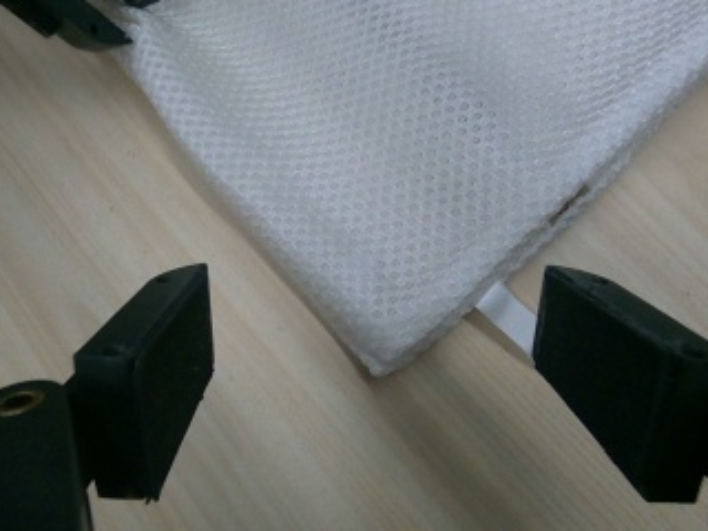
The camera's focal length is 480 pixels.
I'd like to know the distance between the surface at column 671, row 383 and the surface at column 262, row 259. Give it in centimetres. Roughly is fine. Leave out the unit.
12
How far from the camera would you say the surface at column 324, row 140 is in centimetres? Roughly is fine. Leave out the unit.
17
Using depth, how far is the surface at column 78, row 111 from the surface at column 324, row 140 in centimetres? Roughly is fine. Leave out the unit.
10
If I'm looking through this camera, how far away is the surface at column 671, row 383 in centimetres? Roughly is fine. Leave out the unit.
7
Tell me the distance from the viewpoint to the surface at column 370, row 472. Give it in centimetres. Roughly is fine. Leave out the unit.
15
